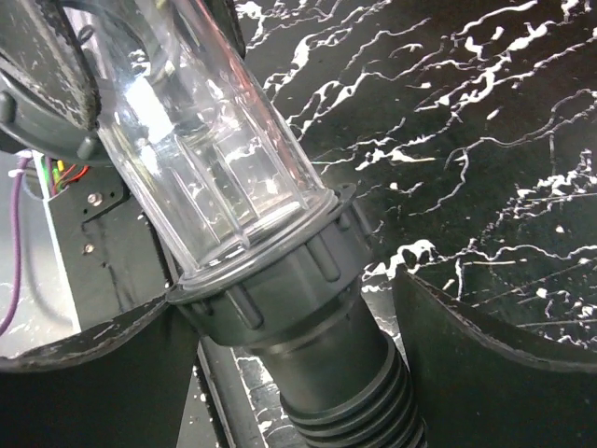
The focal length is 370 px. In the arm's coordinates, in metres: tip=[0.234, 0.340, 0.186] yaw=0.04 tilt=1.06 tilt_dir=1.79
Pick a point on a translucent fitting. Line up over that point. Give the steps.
Translucent fitting: pixel (216, 168)
Spot straight below the gripper: (297, 275)
Gap right in the picture ≈ 0.002 m
Gap up in the picture ≈ 0.024 m
Picture right, in the arm's axes = (cos(yaw), sin(yaw)) = (cos(0.04), sin(0.04)) = (0.999, 0.040)
Picture up, in the arm's axes = (-sin(yaw), cos(yaw)) = (-0.040, 0.999)
Move = gap right × picture right + gap up × picture up = 0.002 × (0.999, 0.040) + 0.024 × (-0.040, 0.999) = (0.001, 0.024) m
Target = tip + move = (0.234, 0.340) + (0.001, 0.024) = (0.235, 0.364) m
Length of the move = √(0.001² + 0.024²) = 0.024 m
Lined up to begin with (within 0.02 m)? 0.024 ≥ 0.02, so no
